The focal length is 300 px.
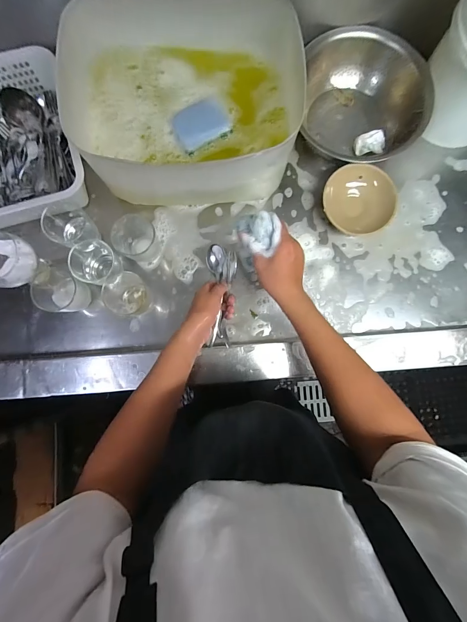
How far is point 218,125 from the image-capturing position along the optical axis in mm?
537

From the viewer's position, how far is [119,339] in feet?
2.04

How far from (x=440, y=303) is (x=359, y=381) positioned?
0.36 metres

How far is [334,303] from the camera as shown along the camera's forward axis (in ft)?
2.00

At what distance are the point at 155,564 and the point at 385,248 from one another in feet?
2.08

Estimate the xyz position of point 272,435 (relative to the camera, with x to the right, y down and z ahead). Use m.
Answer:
(0.045, 0.145, 0.349)

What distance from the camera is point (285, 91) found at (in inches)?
21.23

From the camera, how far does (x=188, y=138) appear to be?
531mm

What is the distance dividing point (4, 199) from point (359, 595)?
30.55 inches

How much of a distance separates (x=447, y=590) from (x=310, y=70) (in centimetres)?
78.1

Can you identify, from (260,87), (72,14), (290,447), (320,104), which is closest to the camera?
(290,447)

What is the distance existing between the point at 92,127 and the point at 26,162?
0.610 feet

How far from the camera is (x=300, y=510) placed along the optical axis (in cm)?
25.5

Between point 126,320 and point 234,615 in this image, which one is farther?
point 126,320

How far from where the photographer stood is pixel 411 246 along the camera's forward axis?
2.038 feet

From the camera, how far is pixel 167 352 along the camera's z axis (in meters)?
0.47

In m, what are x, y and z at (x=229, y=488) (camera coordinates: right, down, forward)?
(-0.004, 0.178, 0.300)

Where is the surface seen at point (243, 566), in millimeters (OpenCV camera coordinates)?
(7, 182, 213)

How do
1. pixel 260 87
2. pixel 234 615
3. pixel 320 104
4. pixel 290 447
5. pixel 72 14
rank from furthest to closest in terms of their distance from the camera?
pixel 320 104
pixel 260 87
pixel 72 14
pixel 290 447
pixel 234 615

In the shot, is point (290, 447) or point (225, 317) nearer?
point (290, 447)

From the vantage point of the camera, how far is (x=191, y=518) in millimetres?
251

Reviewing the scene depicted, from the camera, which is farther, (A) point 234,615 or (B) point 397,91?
(B) point 397,91

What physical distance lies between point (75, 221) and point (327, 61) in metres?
0.59
